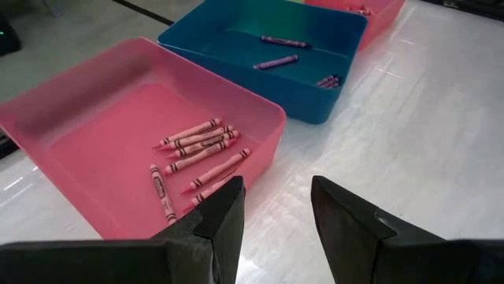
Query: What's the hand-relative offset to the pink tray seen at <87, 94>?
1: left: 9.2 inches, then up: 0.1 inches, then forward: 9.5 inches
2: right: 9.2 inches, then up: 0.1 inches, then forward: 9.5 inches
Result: 1: left: 9.2 inches, then up: 0.1 inches, then forward: 9.5 inches
